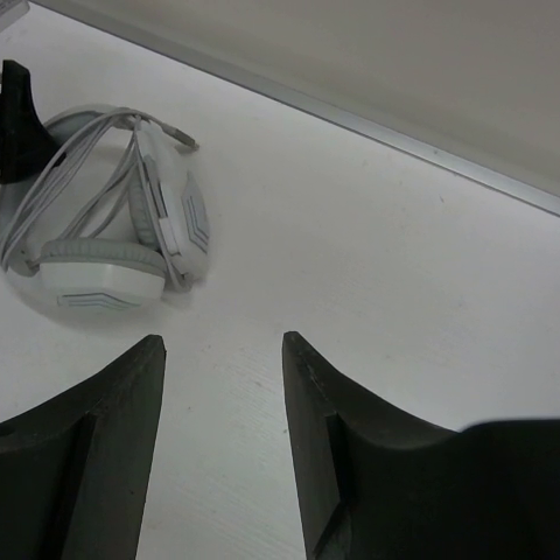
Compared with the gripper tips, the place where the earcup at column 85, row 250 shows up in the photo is higher.
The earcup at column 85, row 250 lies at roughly 35.5 cm from the camera.
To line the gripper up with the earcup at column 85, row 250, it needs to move 11.2 cm to the left.
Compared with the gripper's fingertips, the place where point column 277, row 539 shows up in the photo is lower.
